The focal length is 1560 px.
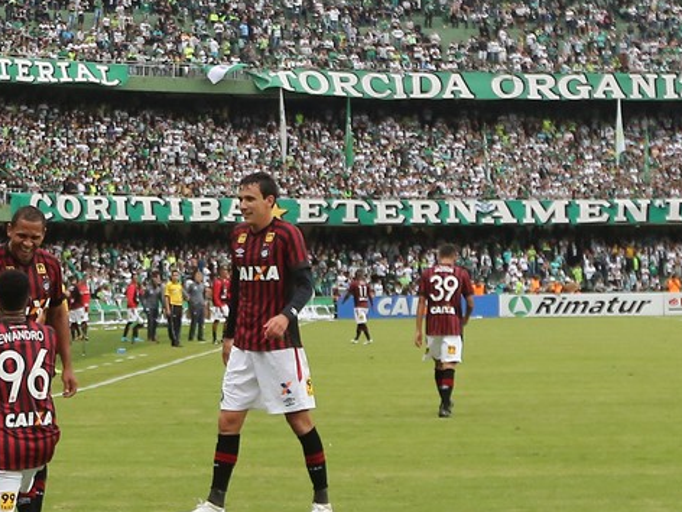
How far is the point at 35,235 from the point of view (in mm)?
9548

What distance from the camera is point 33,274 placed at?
9734 mm

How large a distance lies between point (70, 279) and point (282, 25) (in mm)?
23748

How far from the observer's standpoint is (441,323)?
62.1ft

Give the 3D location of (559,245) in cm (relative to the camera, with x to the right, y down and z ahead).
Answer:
(987, -49, 7036)

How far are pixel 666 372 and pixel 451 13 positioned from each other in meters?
53.1

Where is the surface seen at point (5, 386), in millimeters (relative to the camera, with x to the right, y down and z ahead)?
(-1866, 727, 8712)

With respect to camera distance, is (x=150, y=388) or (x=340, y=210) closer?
(x=150, y=388)

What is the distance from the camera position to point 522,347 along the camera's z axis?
35235 mm

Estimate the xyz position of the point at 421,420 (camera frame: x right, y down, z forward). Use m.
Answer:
(0.93, 1.90, 18.05)

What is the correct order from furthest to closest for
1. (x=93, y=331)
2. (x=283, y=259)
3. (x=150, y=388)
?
(x=93, y=331) → (x=150, y=388) → (x=283, y=259)

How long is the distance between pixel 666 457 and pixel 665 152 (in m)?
60.8

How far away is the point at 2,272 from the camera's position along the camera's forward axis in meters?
8.99

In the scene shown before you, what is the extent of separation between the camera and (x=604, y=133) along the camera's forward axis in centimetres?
7393

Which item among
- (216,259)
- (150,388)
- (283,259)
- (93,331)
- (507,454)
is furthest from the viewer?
(216,259)

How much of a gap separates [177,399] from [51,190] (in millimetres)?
41912

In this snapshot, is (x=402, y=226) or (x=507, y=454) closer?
(x=507, y=454)

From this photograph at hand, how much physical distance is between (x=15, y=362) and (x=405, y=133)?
63906 millimetres

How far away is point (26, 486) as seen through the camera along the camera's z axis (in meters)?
9.09

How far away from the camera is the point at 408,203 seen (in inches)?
2650

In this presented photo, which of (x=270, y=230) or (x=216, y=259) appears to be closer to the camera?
(x=270, y=230)

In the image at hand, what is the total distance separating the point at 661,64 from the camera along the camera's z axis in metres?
74.1

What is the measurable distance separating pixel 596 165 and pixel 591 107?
4180 millimetres
